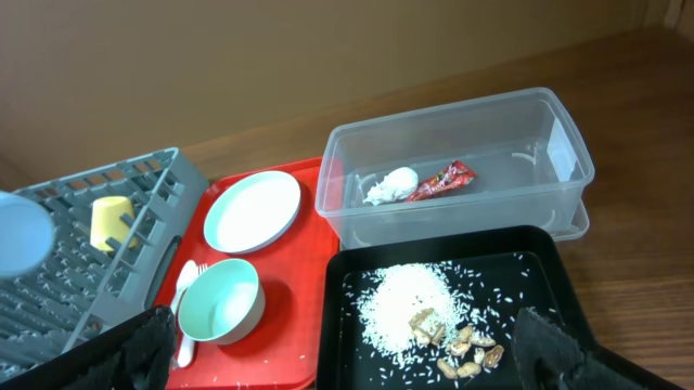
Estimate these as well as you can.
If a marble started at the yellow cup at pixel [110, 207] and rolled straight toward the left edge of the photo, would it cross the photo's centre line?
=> No.
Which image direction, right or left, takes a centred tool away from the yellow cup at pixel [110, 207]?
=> Right.
